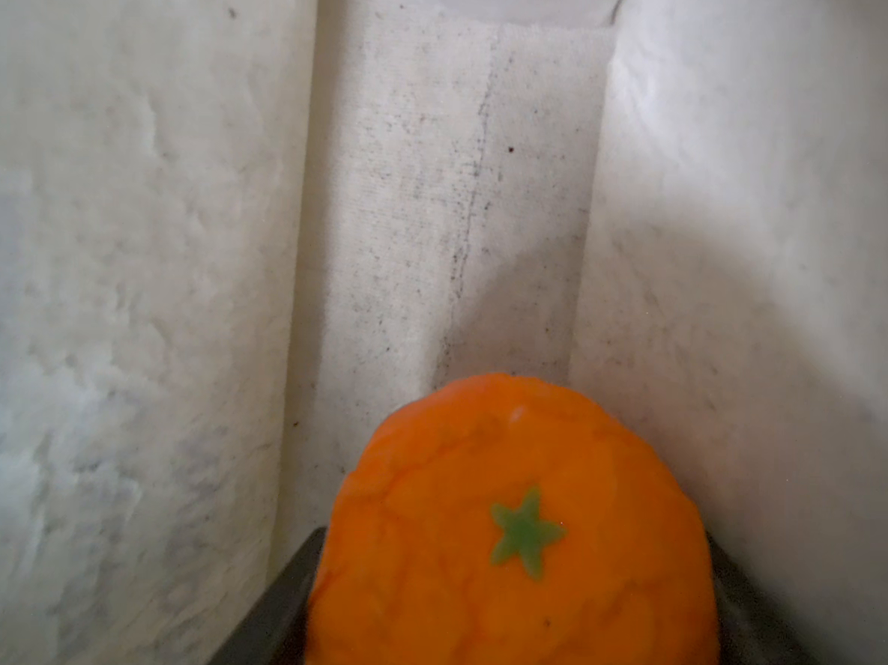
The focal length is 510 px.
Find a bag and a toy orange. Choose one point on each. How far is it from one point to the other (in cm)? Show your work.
Bag: at (452, 174), depth ~ 12.0 cm
Toy orange: at (514, 571), depth ~ 7.1 cm
Difference across the image ~ 6.2 cm
Depth difference = 12.0 - 7.1 = 4.9 cm
Straight-line distance = sqrt(difference across the image**2 + depth difference**2) = sqrt(6.2**2 + 4.9**2) = 7.9 cm
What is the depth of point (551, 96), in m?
0.113
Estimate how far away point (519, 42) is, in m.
0.113
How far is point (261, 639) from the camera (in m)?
0.067
